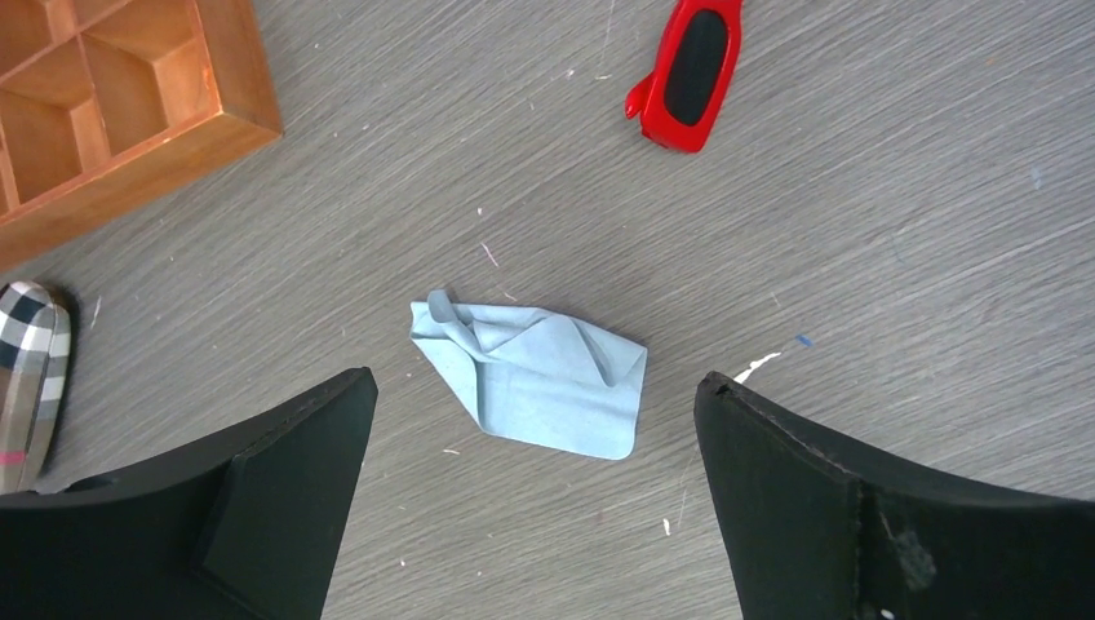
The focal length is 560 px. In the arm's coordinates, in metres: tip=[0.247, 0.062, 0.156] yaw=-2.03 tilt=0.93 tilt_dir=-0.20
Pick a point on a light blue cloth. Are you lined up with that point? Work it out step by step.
Light blue cloth: pixel (541, 373)
Going straight down, the gripper lands at: (624, 356)
Offset right in the image ≈ -0.045 m
Offset up in the image ≈ -0.010 m
Image right, in the arm's axes = (cos(yaw), sin(yaw)) = (cos(-2.03), sin(-2.03)) = (-0.443, -0.896)
Image up, in the arm's axes = (-sin(yaw), cos(yaw)) = (0.896, -0.443)
Move = offset right × image right + offset up × image up = -0.045 × (-0.443, -0.896) + (-0.010) × (0.896, -0.443) = (0.011, 0.045) m
Target = tip + move = (0.247, 0.062) + (0.011, 0.045) = (0.258, 0.107) m
Distance to move = √(0.011² + 0.045²) = 0.046 m
Lined up (within 0.02 m)? 0.046 ≥ 0.02, so no
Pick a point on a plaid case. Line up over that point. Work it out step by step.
Plaid case: pixel (35, 332)
Going straight down, the gripper lands at: (624, 356)
Offset right in the image ≈ -0.399 m
Offset up in the image ≈ 0.013 m
Image right, in the arm's axes = (cos(yaw), sin(yaw)) = (cos(-2.03), sin(-2.03)) = (-0.443, -0.896)
Image up, in the arm's axes = (-sin(yaw), cos(yaw)) = (0.896, -0.443)
Move = offset right × image right + offset up × image up = -0.399 × (-0.443, -0.896) + 0.013 × (0.896, -0.443) = (0.188, 0.352) m
Target = tip + move = (0.247, 0.062) + (0.188, 0.352) = (0.435, 0.414) m
Distance to move = √(0.188² + 0.352²) = 0.399 m
Lined up to begin with (within 0.02 m)? 0.399 ≥ 0.02, so no
